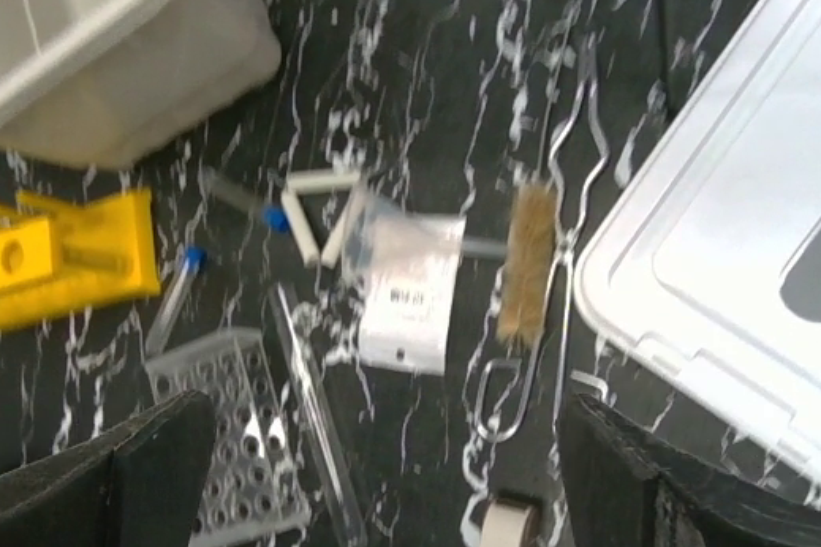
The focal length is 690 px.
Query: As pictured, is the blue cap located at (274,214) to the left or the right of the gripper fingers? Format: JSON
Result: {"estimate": "left"}
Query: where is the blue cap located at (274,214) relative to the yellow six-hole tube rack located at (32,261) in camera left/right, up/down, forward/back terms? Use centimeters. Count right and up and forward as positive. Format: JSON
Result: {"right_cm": 14.9, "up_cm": 3.5, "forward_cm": 3.1}
